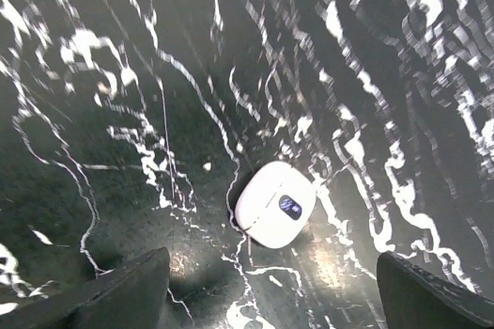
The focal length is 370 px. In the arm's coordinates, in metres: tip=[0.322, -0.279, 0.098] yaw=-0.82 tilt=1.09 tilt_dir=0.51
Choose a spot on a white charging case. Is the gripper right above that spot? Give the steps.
White charging case: pixel (276, 203)
Spot straight below the gripper: (211, 264)
Error right in the image ~ 0.034 m
Error up in the image ~ 0.038 m
Image right, in the arm's axes = (cos(yaw), sin(yaw)) = (cos(-0.82), sin(-0.82)) = (0.682, -0.731)
Image up, in the arm's axes = (-sin(yaw), cos(yaw)) = (0.731, 0.682)
Move = error right * image right + error up * image up = 0.034 * (0.682, -0.731) + 0.038 * (0.731, 0.682) = (0.051, 0.001) m
Goal = tip + move = (0.322, -0.279) + (0.051, 0.001) = (0.373, -0.278) m
Length of the move = sqrt(0.051**2 + 0.001**2) = 0.051 m
Lined up (within 0.02 m)? 0.051 >= 0.02, so no
